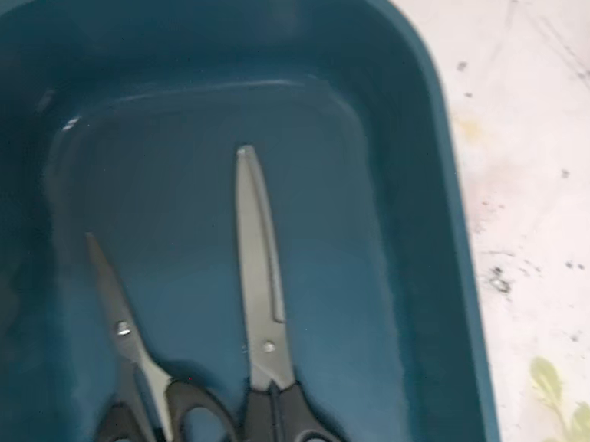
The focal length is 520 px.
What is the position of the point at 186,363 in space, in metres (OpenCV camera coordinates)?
(-0.045, 0.058, 0.226)

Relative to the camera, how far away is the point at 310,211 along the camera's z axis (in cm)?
23.5

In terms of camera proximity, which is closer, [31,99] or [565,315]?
[31,99]

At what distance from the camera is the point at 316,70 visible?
234 millimetres

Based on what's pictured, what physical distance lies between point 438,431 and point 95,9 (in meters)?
0.194

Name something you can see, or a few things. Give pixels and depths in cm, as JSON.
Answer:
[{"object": "dark teal storage box", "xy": [435, 196], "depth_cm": 18.4}]

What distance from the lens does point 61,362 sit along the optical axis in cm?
21.7

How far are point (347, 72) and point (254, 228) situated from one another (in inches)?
2.97

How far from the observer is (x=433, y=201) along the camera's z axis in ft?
0.612

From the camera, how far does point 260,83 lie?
23.7 cm

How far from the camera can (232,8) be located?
0.191 m

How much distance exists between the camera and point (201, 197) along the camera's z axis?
232 mm

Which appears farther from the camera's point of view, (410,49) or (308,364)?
(308,364)

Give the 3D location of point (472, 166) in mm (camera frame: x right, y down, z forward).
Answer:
(87, -25, 243)

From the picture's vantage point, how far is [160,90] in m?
0.233

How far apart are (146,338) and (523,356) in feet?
0.570

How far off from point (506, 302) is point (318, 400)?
0.100 meters

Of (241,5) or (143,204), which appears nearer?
(241,5)
